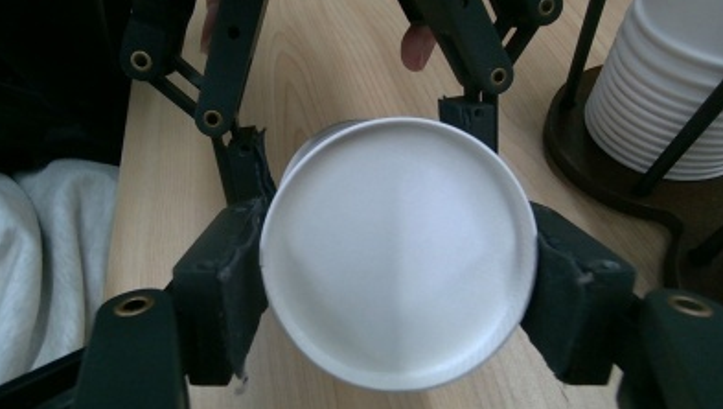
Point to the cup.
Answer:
[400,251]

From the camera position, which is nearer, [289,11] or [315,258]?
[315,258]

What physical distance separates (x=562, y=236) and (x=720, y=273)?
143mm

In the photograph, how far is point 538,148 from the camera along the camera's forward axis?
0.759ft

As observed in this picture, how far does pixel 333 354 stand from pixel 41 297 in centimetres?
20.5

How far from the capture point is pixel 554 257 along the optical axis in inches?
3.04

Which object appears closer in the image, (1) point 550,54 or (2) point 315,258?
(2) point 315,258

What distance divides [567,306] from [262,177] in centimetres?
8.7

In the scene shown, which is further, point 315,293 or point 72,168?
point 72,168

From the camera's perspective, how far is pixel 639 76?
0.171 meters

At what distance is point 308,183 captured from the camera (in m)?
0.080

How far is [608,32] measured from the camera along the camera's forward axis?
0.277 m

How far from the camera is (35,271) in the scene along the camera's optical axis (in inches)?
8.17

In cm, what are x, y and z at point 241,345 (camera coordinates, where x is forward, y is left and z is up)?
(7.6, 2.3, -2.7)

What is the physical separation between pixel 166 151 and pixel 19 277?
0.112 metres

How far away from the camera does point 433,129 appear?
0.079m

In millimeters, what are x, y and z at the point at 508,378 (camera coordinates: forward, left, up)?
(170, -62, -73)

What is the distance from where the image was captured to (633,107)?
0.181 metres
